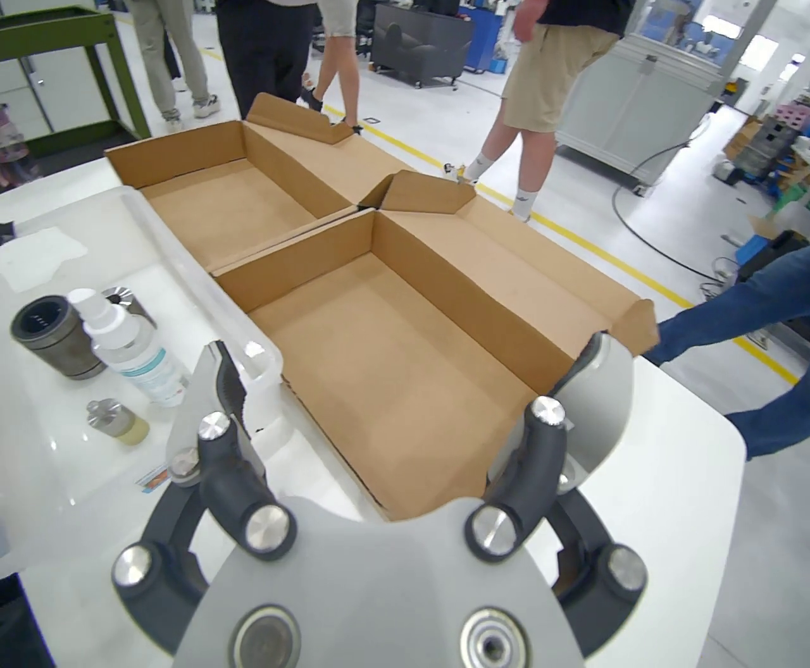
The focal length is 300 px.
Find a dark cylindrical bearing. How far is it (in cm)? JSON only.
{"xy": [55, 340], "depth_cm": 24.3}
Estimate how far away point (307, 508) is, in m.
0.062
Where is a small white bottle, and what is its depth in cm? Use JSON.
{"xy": [137, 355], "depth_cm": 21.9}
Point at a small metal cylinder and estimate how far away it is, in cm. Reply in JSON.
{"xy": [116, 422], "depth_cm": 23.4}
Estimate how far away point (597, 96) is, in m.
2.125
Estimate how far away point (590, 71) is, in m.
2.063
